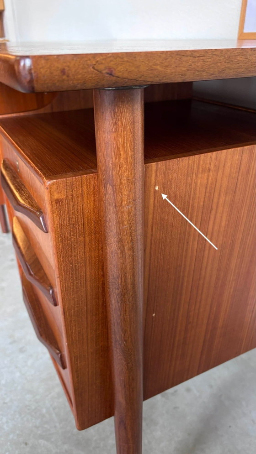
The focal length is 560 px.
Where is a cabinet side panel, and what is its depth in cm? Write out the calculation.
Position in the image: (82, 294)
Endpoints: (71, 177), (93, 424)
Size in pixels = sqrt((93 - 71)**2 + (424 - 177)**2) = 248 px
Actual size ~ 38.0 cm
Depth = focal length * actual size / size in pixels = 560 * 38.0 / 248 = 85.8 cm
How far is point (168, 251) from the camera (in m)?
0.919
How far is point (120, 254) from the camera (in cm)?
79.5
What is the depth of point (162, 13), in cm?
118.1
